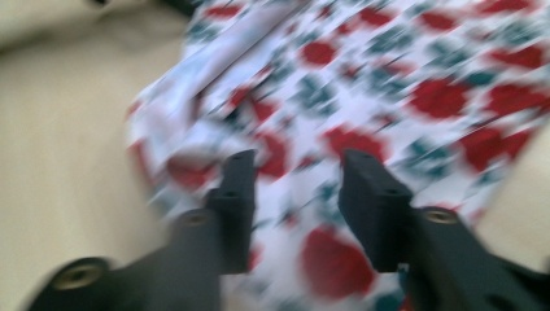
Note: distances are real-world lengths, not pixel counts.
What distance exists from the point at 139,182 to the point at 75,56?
0.192 metres

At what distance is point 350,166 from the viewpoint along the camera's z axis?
0.093 metres

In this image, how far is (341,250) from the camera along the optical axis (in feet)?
0.429

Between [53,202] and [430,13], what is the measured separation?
31.0cm

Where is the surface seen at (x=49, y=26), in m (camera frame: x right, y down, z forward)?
(-0.262, -0.150, 0.327)

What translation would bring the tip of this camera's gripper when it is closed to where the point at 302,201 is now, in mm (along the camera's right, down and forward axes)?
(6, 18, 38)

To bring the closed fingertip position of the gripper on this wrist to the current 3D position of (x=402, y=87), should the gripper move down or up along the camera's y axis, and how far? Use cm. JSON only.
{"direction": "up", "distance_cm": 5.2}

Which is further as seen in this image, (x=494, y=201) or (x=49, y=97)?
(x=49, y=97)

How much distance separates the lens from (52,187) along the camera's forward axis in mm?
188

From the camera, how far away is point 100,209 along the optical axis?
171mm

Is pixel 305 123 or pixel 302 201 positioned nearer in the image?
pixel 302 201

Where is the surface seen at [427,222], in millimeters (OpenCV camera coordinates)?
(37, 16, 67)

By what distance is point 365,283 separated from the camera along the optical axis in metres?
0.121

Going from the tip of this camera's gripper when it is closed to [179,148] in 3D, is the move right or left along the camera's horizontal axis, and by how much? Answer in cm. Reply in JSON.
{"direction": "left", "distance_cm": 6.8}

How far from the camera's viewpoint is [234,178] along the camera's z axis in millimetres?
85

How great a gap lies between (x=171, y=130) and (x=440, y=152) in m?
0.163

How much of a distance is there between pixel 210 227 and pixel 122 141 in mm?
168

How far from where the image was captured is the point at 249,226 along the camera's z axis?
78 millimetres

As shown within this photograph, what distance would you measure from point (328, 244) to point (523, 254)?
0.084 m

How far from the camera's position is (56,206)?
178 mm

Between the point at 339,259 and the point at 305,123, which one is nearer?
the point at 339,259

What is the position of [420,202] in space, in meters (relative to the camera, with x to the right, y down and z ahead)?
(0.073, 0.024, 0.141)

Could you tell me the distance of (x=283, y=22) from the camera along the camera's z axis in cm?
25.0

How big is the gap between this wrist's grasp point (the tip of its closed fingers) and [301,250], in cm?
4.5

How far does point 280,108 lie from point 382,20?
0.124 meters

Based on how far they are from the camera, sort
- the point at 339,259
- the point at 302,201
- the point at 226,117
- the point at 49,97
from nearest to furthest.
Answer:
the point at 339,259
the point at 302,201
the point at 226,117
the point at 49,97

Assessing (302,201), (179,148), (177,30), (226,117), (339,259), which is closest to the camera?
(339,259)
